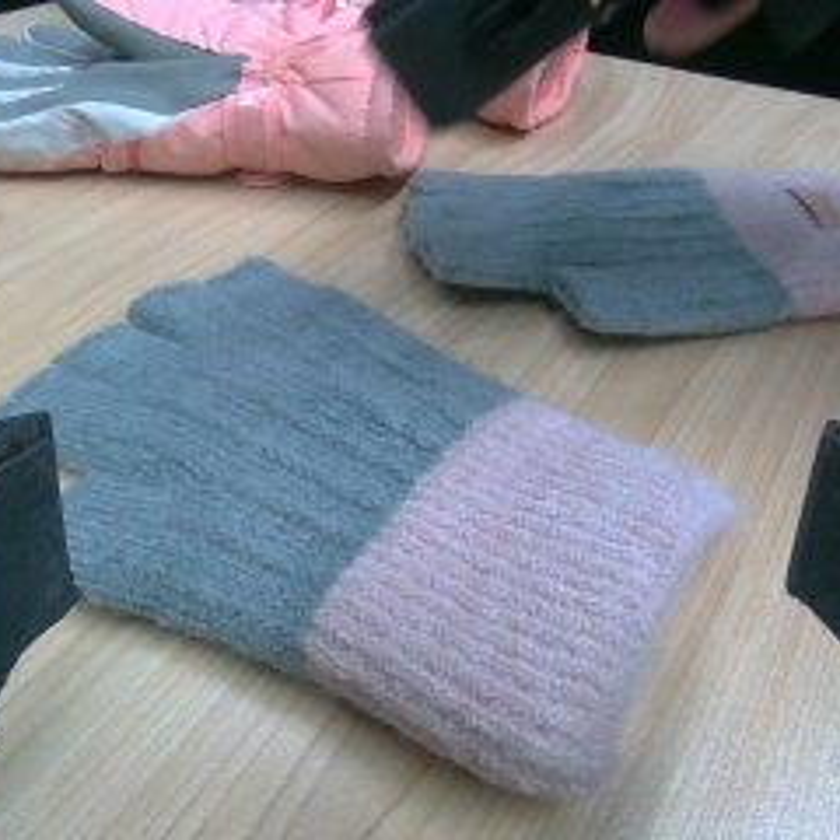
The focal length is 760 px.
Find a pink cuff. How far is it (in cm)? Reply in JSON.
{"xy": [516, 593], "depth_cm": 13.1}
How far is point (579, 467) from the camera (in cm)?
15.3
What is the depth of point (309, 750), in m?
0.128
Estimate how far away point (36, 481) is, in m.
0.076
